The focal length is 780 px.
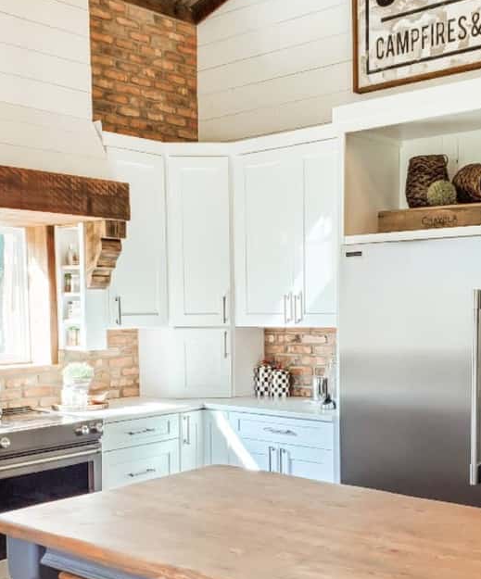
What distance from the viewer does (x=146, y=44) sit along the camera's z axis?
5.55 m

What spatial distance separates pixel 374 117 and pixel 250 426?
1943 millimetres

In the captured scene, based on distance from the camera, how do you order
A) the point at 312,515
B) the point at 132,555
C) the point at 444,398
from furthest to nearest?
the point at 444,398 > the point at 312,515 > the point at 132,555

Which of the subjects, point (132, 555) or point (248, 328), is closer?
point (132, 555)

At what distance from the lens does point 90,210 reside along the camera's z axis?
14.5 ft

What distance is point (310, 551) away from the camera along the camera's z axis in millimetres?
1984

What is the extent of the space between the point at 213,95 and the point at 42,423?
280 cm

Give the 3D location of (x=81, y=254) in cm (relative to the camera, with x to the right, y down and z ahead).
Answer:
(-94, -21, 465)

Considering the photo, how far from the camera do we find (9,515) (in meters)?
2.39

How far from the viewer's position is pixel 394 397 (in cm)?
392

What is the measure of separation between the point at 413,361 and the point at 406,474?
567 millimetres

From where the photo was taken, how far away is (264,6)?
5448mm

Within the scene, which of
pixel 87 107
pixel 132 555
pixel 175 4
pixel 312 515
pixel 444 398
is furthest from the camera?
pixel 175 4

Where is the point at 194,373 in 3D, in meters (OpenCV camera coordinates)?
(-0.31, 0.57, 5.23)

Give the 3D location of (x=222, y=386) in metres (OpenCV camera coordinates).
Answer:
(-0.12, 0.65, 5.19)

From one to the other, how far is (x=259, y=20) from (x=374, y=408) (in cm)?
292

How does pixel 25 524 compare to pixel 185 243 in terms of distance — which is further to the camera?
pixel 185 243

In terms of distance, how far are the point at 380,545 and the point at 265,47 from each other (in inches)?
163

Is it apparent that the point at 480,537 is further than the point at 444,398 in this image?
No

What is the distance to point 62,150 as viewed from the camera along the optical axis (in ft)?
14.5

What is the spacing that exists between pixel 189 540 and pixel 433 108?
2.77 meters

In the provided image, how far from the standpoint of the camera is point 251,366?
17.5 feet

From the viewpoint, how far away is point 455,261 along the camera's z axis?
12.2 ft
